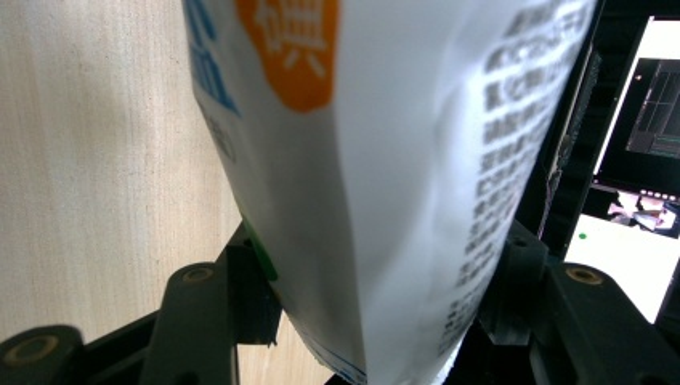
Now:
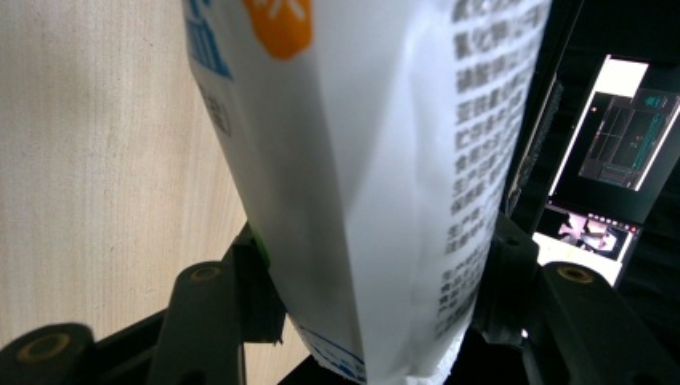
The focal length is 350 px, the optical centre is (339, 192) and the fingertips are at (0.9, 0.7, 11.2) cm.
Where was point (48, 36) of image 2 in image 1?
[85, 65]
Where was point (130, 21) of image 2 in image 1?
[156, 42]
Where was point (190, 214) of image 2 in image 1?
[226, 223]
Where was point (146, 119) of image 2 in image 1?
[179, 134]
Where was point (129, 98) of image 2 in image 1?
[161, 116]
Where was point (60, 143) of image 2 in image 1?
[102, 165]
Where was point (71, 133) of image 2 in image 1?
[112, 155]
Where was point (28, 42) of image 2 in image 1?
[67, 73]
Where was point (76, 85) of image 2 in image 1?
[112, 109]
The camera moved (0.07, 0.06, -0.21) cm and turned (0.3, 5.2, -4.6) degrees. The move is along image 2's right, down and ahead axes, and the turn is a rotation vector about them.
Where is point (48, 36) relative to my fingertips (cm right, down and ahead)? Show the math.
Match in image 1: (85, 65)
Lens distortion: small
Corrected for the turn = (85, 65) rotated by (-0.3, -5.2, 4.6) degrees = (46, 35)
Parallax in x = 46 - 48 = -2 px, too small to triangulate
Estimated depth ≈ 13.2 cm
Right of the camera = (x - centre x) * depth / focal length = (48 - 339) * 13.2 / 350 = -11.0 cm
Down from the camera = (y - centre y) * depth / focal length = (36 - 192) * 13.2 / 350 = -5.9 cm
From the fingertips = (right, down, depth) - fingertips = (-11.0, -5.9, 13.2) - (0.9, 0.7, 11.2) = (-11.9, -6.6, 2.0) cm
Is that point where the fingertips would close? no
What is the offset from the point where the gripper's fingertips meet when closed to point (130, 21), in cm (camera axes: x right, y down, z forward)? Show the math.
Match in image 1: (156, 42)
Lens distortion: small
Corrected for the turn = (156, 42) rotated by (-0.3, -5.2, 4.6) degrees = (128, 20)
Parallax in x = 128 - 130 = -2 px, too small to triangulate
Estimated depth ≈ 15.3 cm
Right of the camera = (x - centre x) * depth / focal length = (130 - 339) * 15.3 / 350 = -9.1 cm
Down from the camera = (y - centre y) * depth / focal length = (21 - 192) * 15.3 / 350 = -7.5 cm
From the fingertips = (right, down, depth) - fingertips = (-9.1, -7.5, 15.3) - (0.9, 0.7, 11.2) = (-10.0, -8.2, 4.1) cm
Is that point where the fingertips would close? no
